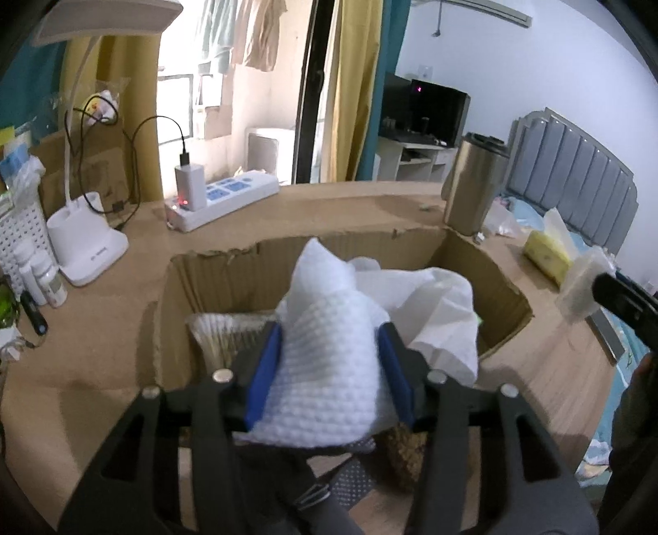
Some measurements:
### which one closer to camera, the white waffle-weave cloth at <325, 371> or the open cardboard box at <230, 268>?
the white waffle-weave cloth

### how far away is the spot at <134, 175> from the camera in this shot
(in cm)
31.9 cm

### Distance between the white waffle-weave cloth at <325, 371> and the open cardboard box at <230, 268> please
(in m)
0.120 m

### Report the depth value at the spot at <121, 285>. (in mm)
207 mm

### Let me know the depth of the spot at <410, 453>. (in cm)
10.7 cm

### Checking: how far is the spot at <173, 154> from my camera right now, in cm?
175.9 cm

